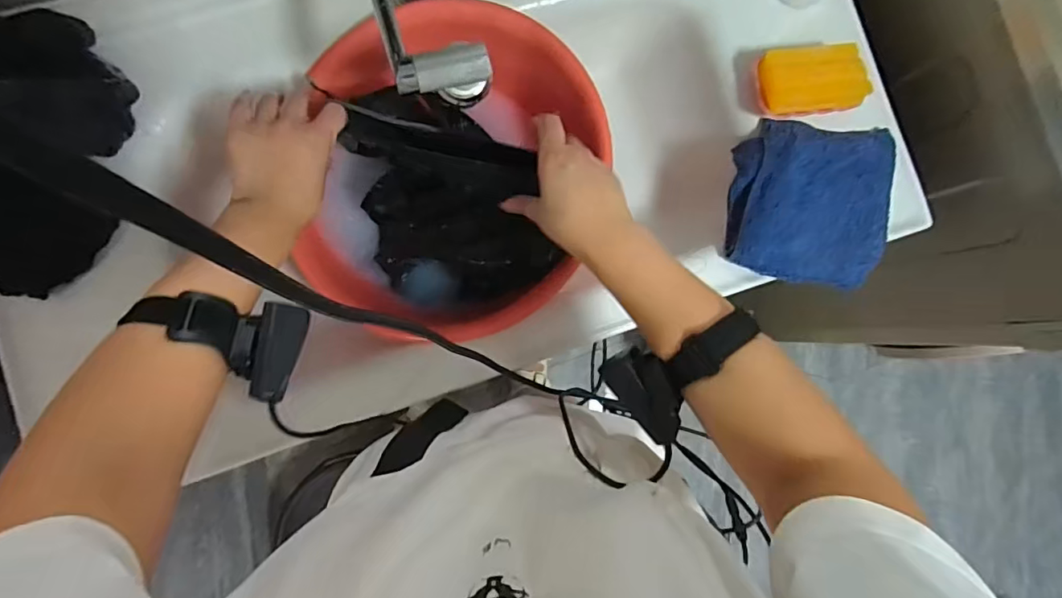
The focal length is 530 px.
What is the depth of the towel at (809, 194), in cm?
61.6
